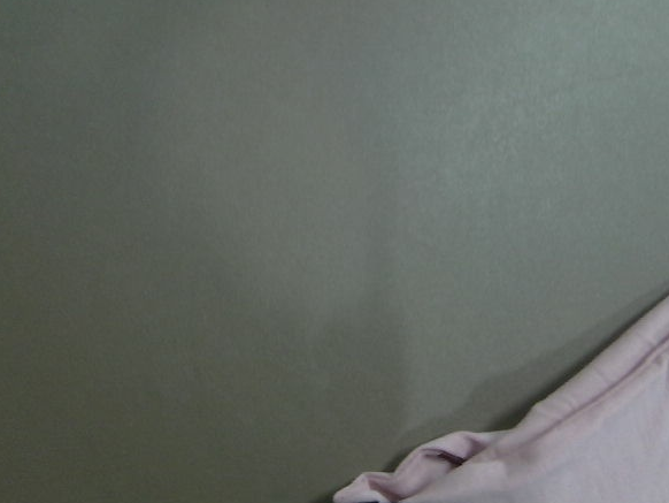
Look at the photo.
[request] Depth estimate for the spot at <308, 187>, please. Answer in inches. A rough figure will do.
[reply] roughly 7 inches
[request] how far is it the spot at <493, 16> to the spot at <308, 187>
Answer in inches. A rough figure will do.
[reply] roughly 4 inches
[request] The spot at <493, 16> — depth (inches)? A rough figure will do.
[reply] roughly 8 inches
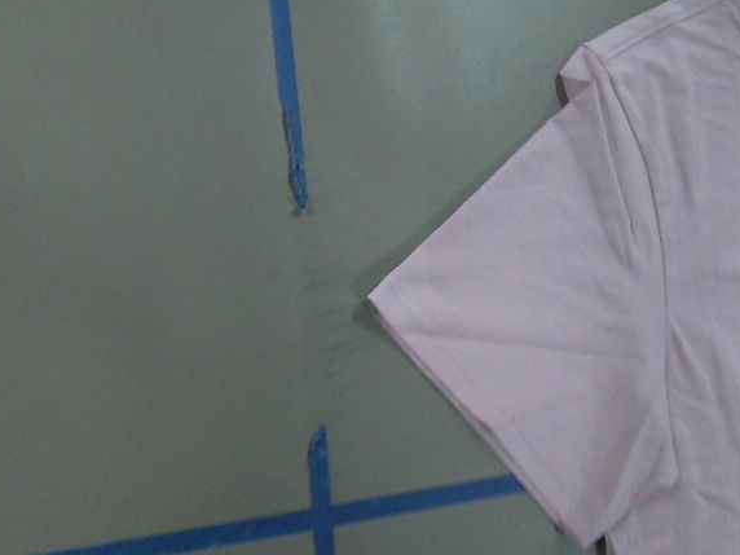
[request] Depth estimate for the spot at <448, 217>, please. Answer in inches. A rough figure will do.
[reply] roughly 13 inches
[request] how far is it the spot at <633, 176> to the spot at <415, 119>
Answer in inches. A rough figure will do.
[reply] roughly 5 inches
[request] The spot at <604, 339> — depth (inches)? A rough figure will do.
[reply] roughly 13 inches
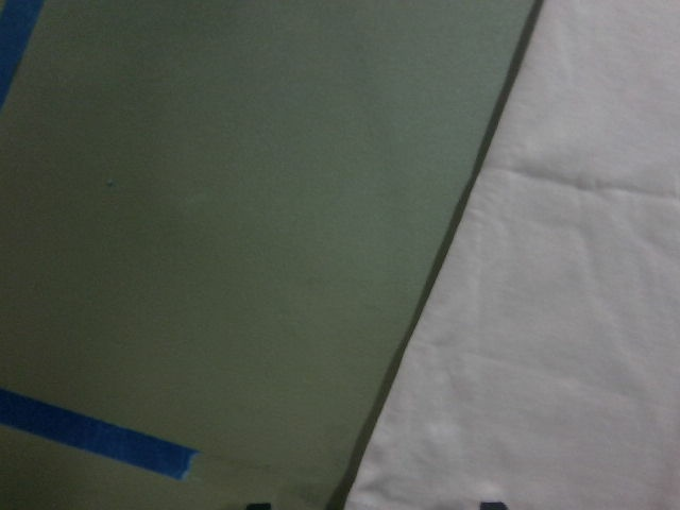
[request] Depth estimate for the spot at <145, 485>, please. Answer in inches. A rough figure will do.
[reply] roughly 6 inches
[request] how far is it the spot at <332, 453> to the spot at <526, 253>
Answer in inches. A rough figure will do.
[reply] roughly 4 inches
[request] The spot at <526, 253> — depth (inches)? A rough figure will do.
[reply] roughly 7 inches
